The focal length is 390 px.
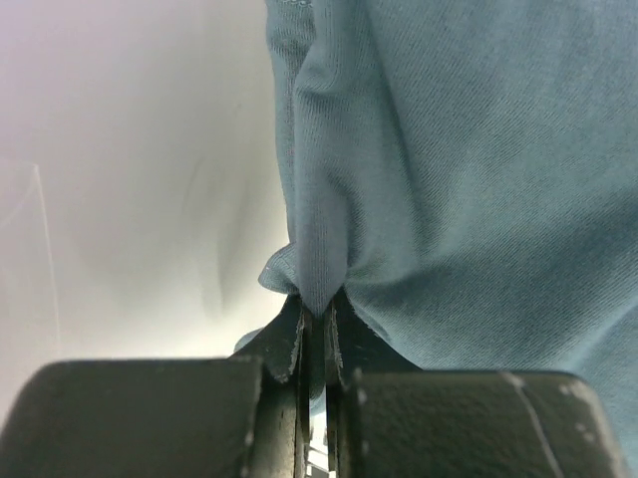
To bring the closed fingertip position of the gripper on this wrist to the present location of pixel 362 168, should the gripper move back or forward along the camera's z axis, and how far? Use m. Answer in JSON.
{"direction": "back", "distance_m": 0.031}

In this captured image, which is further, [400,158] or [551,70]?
[400,158]

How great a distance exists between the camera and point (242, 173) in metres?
0.169

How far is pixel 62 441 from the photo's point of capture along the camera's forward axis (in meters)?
0.030

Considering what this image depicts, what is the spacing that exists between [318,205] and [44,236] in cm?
7.0

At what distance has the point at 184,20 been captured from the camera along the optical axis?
11.5 centimetres

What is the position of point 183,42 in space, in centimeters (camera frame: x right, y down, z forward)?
(-4.3, -6.0, 11.8)

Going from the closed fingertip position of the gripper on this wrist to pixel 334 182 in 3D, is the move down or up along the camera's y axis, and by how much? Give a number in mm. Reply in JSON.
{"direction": "up", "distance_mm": 36}

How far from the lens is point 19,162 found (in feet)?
0.278

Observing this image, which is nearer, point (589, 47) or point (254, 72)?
point (589, 47)

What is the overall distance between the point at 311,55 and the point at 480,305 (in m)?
0.095

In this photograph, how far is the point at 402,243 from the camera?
0.134 m

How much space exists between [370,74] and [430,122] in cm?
2.2

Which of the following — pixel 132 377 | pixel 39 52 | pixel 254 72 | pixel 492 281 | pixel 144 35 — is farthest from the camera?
pixel 254 72

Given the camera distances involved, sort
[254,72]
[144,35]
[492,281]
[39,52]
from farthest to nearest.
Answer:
1. [254,72]
2. [492,281]
3. [144,35]
4. [39,52]

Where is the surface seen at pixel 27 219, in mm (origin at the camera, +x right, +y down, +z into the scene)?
(-69, -5, 90)

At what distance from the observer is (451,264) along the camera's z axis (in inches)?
5.21

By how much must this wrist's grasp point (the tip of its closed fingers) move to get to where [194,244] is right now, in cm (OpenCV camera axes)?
(-5.1, -1.7, 0.8)

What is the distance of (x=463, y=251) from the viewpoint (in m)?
0.129

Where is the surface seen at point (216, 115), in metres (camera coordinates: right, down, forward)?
(-0.040, -0.046, 0.143)

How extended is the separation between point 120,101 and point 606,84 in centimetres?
12.8

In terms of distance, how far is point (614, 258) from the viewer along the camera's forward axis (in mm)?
112

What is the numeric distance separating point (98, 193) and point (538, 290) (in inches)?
5.30

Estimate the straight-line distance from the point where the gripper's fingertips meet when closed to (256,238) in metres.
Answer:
0.059

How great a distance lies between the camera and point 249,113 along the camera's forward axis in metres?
0.158

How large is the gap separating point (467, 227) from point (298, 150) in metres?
0.059

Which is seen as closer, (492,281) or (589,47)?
(589,47)
